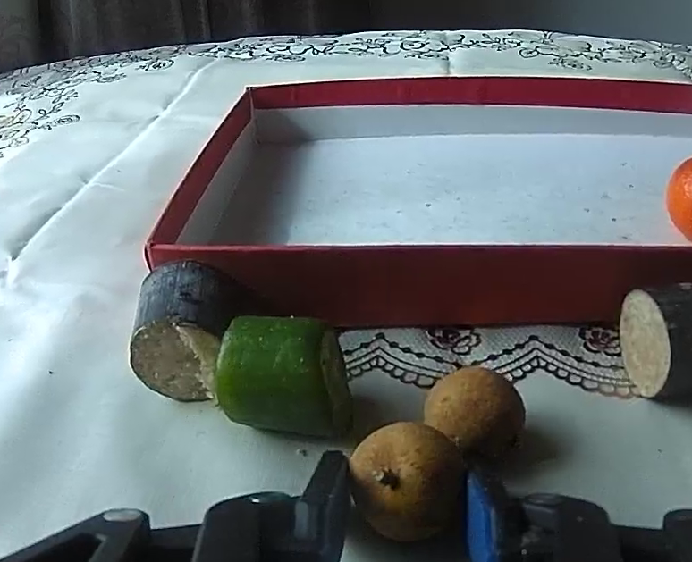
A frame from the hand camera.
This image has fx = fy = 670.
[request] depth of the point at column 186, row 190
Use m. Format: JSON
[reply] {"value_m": 0.265}
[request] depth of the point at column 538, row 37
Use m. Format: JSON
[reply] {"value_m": 0.594}
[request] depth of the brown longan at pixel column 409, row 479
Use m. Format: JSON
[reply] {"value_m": 0.137}
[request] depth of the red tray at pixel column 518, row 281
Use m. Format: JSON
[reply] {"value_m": 0.211}
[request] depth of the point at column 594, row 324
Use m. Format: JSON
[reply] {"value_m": 0.225}
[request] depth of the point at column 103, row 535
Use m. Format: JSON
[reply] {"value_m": 0.089}
